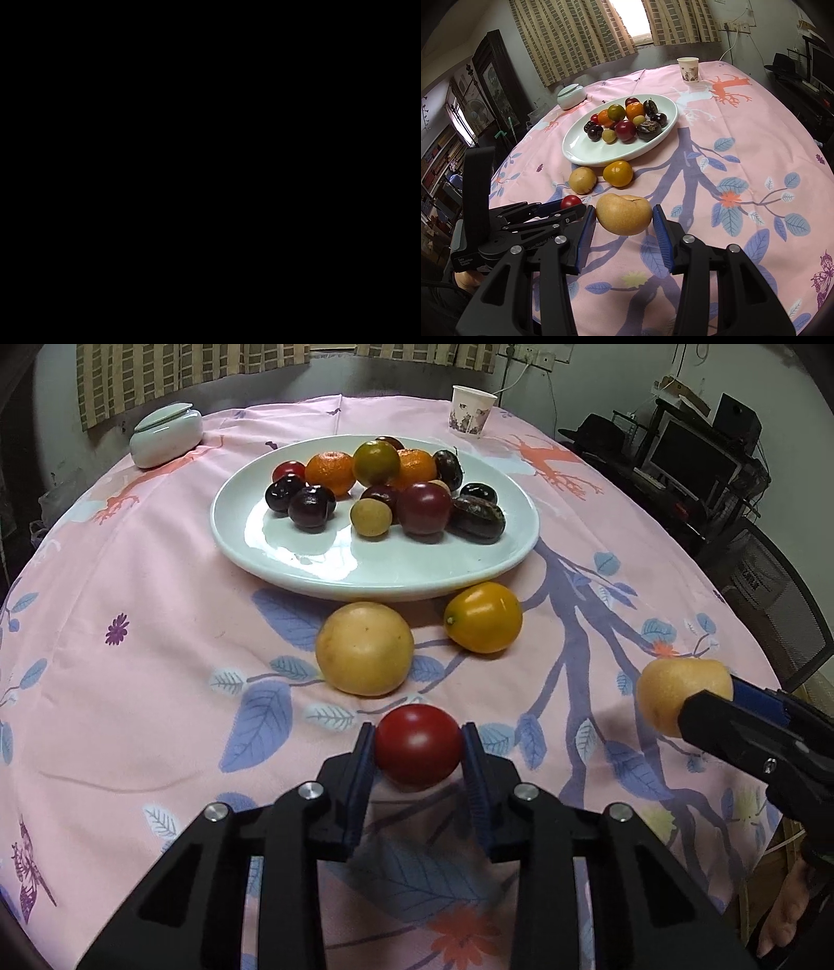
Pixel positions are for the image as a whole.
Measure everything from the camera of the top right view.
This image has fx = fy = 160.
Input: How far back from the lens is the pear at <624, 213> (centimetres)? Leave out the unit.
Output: 10.6
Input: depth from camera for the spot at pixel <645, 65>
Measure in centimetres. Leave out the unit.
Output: 103.7
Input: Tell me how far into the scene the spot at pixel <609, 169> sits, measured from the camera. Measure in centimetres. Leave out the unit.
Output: 22.3
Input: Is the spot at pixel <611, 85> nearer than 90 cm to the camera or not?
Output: yes
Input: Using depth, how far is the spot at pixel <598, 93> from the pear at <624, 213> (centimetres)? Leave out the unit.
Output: 65.5
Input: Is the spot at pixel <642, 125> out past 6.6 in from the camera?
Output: yes
